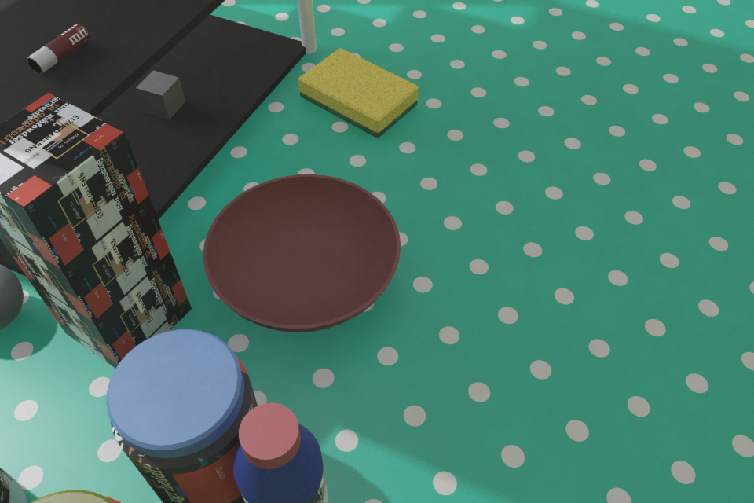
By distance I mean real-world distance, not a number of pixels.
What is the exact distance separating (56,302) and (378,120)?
33.8 centimetres

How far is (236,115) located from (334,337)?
280mm

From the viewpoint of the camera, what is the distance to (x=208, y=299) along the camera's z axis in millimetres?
550

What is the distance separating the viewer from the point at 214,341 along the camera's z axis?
1.273ft

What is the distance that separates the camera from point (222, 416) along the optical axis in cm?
36.0

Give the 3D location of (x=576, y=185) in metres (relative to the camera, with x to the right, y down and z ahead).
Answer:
(0.191, -0.063, 0.635)

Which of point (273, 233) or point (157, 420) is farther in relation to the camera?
point (273, 233)

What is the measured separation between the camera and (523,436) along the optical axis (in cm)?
48.0

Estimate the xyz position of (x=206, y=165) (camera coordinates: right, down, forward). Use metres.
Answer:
(-0.166, -0.084, 0.646)

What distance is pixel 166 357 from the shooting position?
38.1 centimetres

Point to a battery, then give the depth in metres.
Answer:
(58,49), 0.503 metres

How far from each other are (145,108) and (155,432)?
42.0 centimetres

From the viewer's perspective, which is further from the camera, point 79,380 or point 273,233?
point 273,233

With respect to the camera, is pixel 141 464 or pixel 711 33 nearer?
pixel 141 464

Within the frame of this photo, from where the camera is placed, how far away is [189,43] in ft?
2.477

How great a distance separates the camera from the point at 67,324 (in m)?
0.502

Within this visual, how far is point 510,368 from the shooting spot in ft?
1.685

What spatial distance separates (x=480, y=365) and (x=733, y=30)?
0.571 metres

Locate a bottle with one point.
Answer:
(278, 459)
